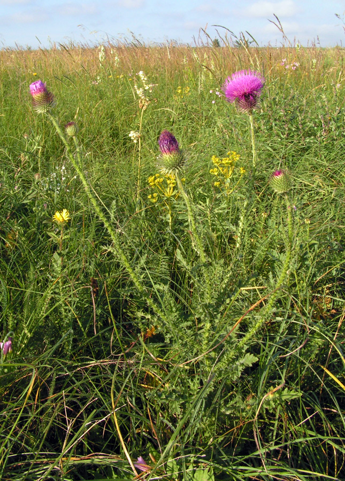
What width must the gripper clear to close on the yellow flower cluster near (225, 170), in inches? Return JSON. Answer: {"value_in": 2.0}
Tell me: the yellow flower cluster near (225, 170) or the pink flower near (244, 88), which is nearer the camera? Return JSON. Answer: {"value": "pink flower"}
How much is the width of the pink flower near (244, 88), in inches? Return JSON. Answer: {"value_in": 2.0}
